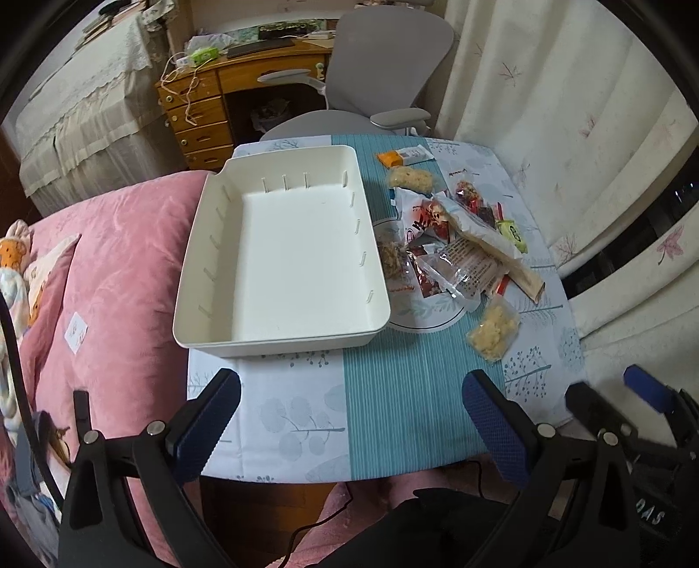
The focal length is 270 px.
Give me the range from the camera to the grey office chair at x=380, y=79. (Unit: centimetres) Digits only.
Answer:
68.9
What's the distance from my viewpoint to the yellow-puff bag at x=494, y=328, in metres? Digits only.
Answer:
0.318
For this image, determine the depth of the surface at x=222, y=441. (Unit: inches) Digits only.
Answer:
11.1
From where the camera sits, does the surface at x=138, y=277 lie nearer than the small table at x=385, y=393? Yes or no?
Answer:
No
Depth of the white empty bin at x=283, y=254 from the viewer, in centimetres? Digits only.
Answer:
39.7
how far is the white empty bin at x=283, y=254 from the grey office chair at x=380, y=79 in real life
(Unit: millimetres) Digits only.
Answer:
762
